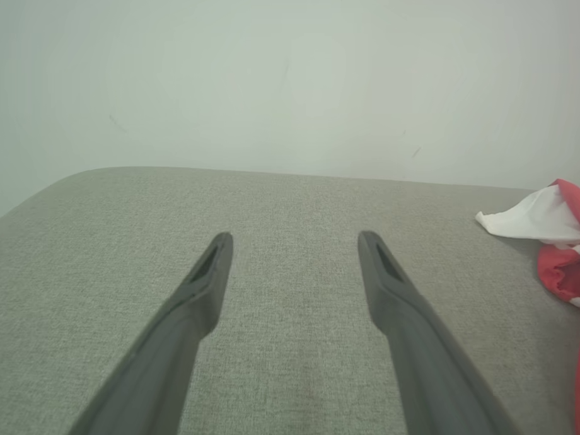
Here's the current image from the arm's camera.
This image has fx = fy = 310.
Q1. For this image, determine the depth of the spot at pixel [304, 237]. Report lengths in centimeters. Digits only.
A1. 29.9

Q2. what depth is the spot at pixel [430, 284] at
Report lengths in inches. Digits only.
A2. 9.9

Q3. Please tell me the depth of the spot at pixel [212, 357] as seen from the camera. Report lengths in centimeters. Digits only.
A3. 19.0

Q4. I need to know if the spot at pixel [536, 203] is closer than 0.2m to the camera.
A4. No.

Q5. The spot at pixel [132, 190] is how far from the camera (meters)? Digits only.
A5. 0.384

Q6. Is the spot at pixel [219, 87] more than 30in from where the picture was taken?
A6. No.

